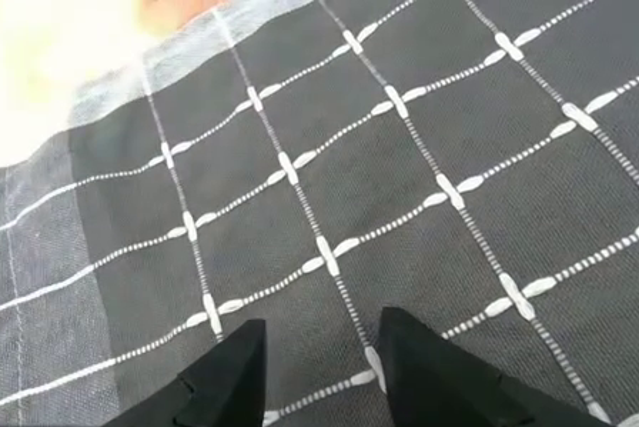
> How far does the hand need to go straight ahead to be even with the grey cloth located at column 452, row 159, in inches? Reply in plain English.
About 1.1 in.
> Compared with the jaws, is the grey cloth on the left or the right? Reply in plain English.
The answer is right.
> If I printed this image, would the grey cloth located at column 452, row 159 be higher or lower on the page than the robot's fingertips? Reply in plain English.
In the image, the grey cloth located at column 452, row 159 appears higher than the robot's fingertips.
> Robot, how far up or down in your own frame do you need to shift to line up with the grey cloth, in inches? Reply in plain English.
About 1.5 in up.
